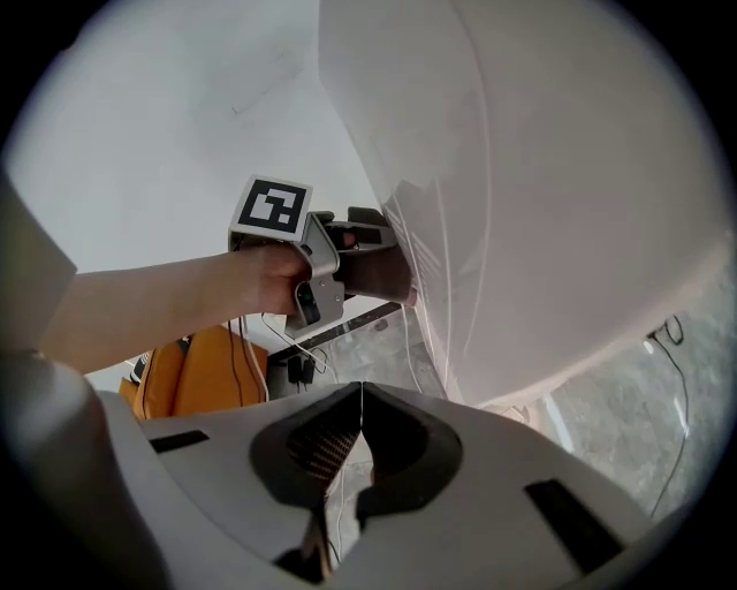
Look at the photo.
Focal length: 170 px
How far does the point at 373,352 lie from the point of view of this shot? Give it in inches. I'd say 32.1 in.
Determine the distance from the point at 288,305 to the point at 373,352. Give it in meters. I get 0.710 m.
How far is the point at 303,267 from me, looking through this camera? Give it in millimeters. Maybe 160 mm.
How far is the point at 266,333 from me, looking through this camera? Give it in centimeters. The camera is 80.1 cm from the point at 266,333.
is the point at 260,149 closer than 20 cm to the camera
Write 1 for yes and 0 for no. 0
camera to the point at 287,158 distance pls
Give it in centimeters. About 33.5 cm from the camera.
